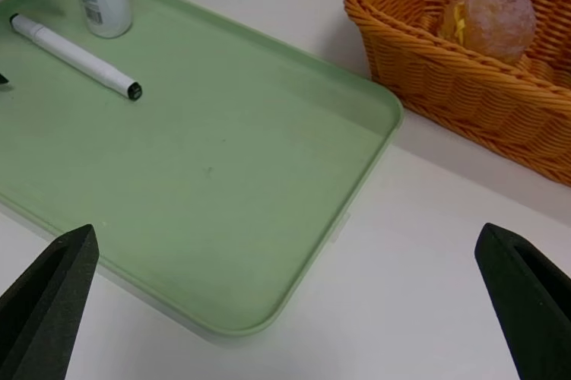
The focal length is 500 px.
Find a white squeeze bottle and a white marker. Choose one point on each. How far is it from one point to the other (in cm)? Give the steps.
White squeeze bottle: at (108, 23), depth: about 43.9 cm
White marker: at (81, 59), depth: about 41.9 cm
Gap in the image plane: about 4.4 cm
Depth gap = 43.9 - 41.9 = 2.0 cm
Distance = sqrt(gap in the image plane^2 + depth gap^2) = sqrt(4.4^2 + 2.0^2) = 4.8 cm
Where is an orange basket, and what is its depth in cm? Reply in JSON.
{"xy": [517, 107], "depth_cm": 35.0}
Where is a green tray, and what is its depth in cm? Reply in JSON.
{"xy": [210, 173], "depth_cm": 38.1}
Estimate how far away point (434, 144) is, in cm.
41.0
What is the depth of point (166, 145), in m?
0.39
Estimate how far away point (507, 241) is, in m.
0.11
